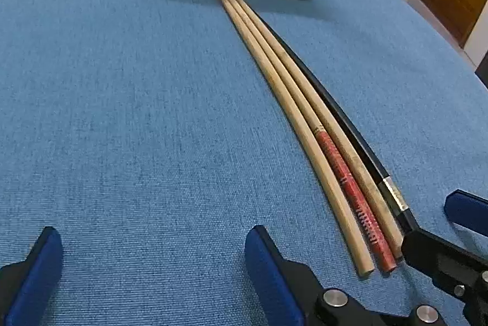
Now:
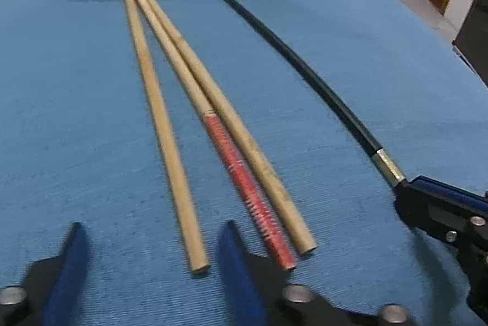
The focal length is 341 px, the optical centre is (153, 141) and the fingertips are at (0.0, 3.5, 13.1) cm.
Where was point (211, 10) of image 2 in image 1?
[293, 28]
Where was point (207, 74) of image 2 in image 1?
[312, 91]
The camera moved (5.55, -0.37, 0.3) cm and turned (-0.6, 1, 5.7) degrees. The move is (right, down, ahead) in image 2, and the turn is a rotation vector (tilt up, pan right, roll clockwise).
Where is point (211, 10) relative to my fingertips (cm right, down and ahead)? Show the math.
Same point in image 1: (293, 28)
Lens distortion: too large to triangulate
Depth by eye ≈ 23.1 cm
Right of the camera ≈ 4.2 cm
Down from the camera ≈ -9.5 cm
From the fingertips = (right, down, depth) - fingertips = (4.2, -9.5, 23.1) - (0.0, 3.5, 13.1) = (4.2, -13.0, 10.0) cm
If I closed now, would that point be between the fingertips? no
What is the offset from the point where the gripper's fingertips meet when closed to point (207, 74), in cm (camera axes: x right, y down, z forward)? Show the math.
Same point in image 1: (312, 91)
Lens distortion: too large to triangulate
Depth by eye ≈ 17.5 cm
Right of the camera = (x - centre x) · depth / focal length = (207 - 153) · 17.5 / 341 = 2.8 cm
Down from the camera = (y - centre y) · depth / focal length = (74 - 141) · 17.5 / 341 = -3.4 cm
From the fingertips = (right, down, depth) - fingertips = (2.8, -3.4, 17.5) - (0.0, 3.5, 13.1) = (2.8, -6.9, 4.4) cm
If I closed now, would that point be between the fingertips? no
